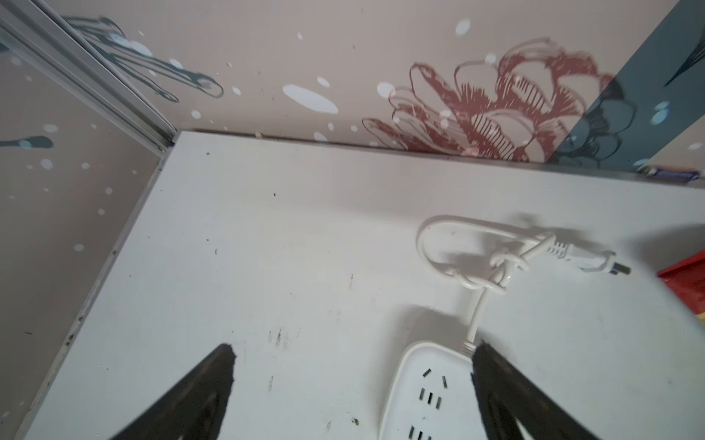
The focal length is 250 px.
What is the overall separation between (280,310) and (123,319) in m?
0.18

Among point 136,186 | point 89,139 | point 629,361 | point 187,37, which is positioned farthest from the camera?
point 136,186

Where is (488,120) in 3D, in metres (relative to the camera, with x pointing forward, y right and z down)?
(0.265, 0.147, -0.094)

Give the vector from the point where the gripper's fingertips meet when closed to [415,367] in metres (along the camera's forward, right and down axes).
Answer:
(0.102, 0.052, 0.063)

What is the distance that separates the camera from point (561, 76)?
21.3 cm

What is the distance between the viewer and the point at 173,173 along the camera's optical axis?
0.34 metres

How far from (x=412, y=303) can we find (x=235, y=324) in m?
0.18

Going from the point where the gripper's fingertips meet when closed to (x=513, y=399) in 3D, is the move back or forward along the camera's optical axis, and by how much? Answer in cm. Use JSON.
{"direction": "back", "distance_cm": 2.4}

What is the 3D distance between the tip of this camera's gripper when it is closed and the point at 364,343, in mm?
155

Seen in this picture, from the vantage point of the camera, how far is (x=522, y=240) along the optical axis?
0.24 meters

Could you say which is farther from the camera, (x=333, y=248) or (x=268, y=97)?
(x=268, y=97)

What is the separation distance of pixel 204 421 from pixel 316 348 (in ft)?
0.56

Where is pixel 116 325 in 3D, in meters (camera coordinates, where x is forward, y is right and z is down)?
(0.278, -0.264, 0.116)

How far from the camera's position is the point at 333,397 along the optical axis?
22.3cm

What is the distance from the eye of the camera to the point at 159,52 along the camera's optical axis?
0.28 m

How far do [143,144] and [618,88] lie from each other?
584 mm

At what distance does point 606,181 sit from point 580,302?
125mm

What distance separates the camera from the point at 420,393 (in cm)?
19.0

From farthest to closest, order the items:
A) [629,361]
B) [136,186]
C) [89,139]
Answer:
1. [136,186]
2. [89,139]
3. [629,361]

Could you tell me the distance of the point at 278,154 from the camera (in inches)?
12.91

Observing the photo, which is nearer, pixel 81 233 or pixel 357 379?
pixel 357 379

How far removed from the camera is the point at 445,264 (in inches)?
9.80

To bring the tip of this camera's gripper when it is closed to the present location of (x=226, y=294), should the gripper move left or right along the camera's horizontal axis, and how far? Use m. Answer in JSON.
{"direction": "left", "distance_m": 0.136}

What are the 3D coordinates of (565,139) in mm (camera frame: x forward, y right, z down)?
(264, 229, -74)

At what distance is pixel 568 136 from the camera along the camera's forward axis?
259mm

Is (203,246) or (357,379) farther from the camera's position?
(203,246)

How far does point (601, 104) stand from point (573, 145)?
49 mm
